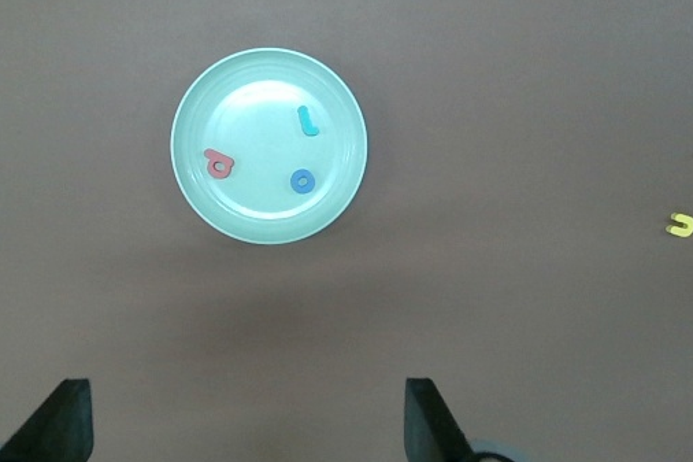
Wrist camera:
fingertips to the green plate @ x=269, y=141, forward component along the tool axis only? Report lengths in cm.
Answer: 39.6
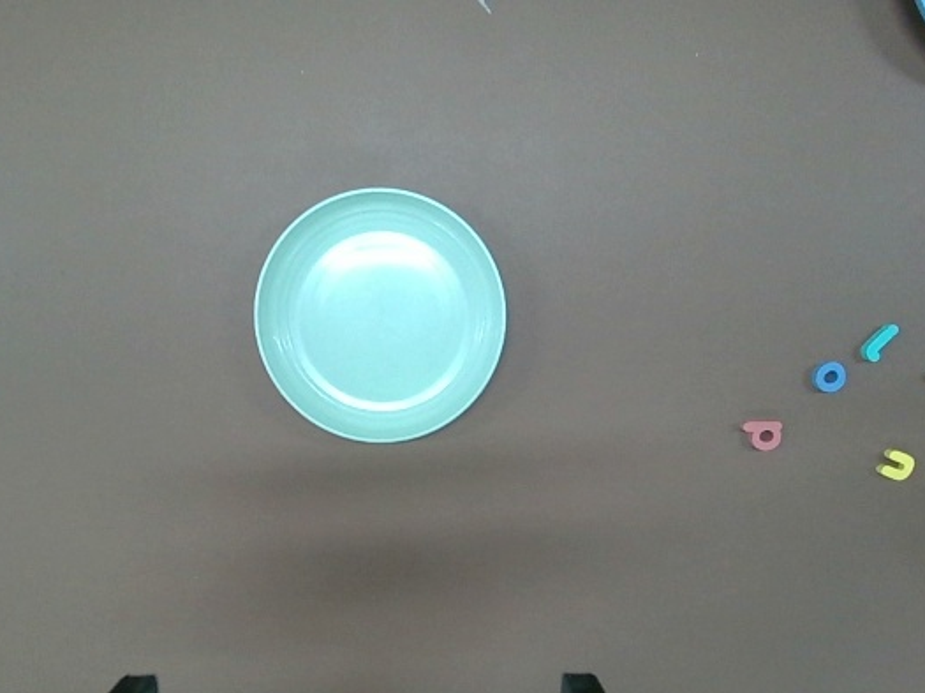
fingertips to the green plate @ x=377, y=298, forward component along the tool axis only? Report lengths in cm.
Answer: 40.0
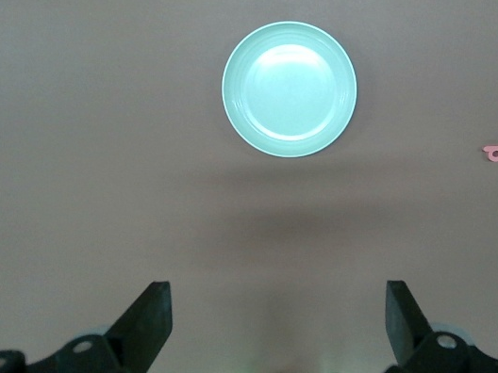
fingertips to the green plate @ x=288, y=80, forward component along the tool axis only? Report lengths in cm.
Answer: 40.0
